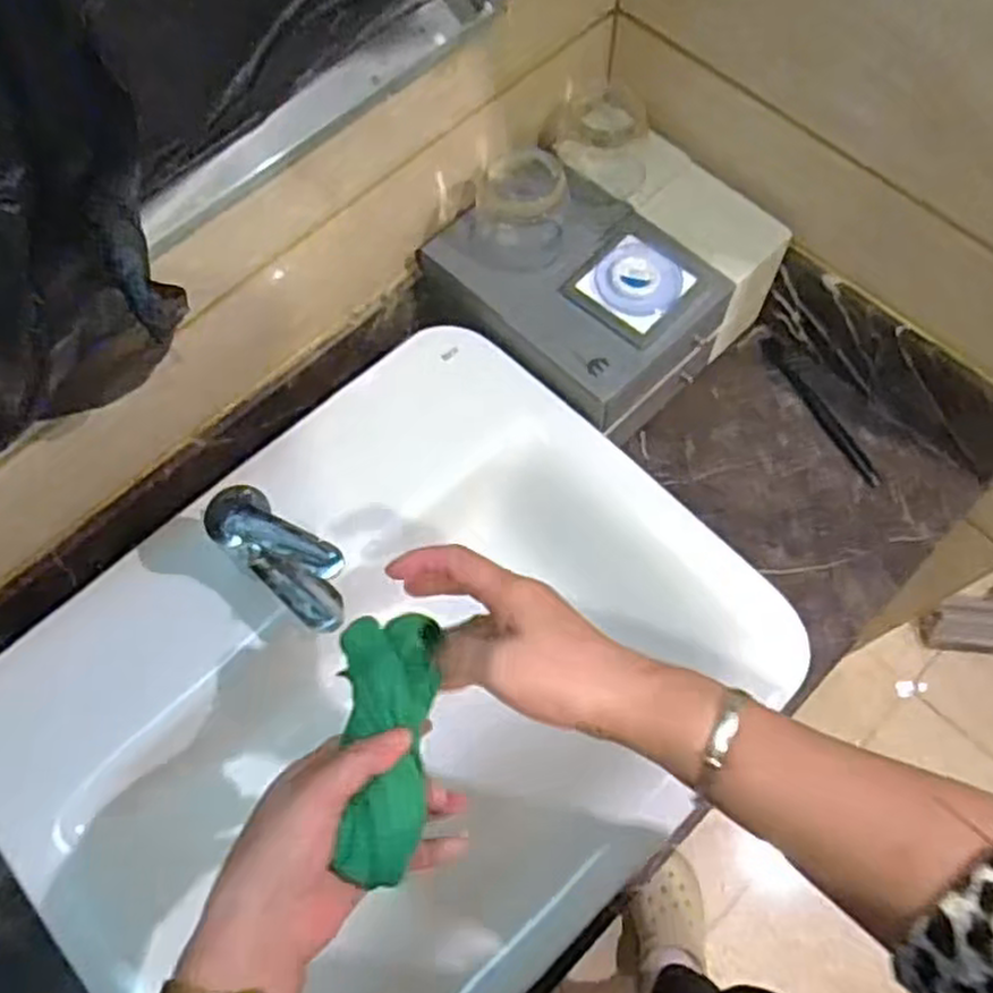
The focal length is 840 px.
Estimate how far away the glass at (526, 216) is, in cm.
73.0
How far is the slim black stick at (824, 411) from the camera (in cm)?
83.0
